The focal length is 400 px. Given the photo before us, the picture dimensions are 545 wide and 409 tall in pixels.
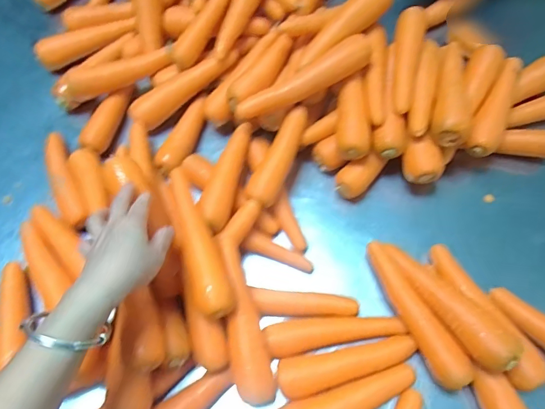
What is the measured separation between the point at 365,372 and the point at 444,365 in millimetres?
85

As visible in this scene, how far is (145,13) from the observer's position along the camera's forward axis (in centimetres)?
62.8

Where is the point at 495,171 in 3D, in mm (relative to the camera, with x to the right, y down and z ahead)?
(326, -49, 581)

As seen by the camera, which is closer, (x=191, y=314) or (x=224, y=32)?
(x=191, y=314)

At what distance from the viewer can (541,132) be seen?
1.839 ft

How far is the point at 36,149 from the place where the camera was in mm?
618

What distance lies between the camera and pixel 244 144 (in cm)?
55.1

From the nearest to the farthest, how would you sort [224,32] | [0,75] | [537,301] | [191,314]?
[191,314] < [537,301] < [224,32] < [0,75]

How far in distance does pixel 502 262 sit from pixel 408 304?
16.9cm

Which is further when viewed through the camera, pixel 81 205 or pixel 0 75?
pixel 0 75

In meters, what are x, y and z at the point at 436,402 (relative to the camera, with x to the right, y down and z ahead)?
(0.186, 0.225, 0.450)

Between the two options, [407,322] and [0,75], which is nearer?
[407,322]

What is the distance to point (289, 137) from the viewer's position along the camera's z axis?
1.749 feet

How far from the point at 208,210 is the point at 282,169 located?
0.11 metres

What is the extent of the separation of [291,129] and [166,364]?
327mm

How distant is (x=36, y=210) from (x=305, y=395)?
42.3 centimetres

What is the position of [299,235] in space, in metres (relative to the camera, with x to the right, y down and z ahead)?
(0.036, 0.041, 0.527)

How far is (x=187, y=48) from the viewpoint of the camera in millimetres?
606

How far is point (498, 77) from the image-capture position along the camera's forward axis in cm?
58.1

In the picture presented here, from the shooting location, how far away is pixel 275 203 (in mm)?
529

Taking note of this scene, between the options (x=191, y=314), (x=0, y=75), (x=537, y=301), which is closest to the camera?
(x=191, y=314)

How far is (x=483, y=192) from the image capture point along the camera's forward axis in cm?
57.0

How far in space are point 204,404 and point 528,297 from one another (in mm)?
429
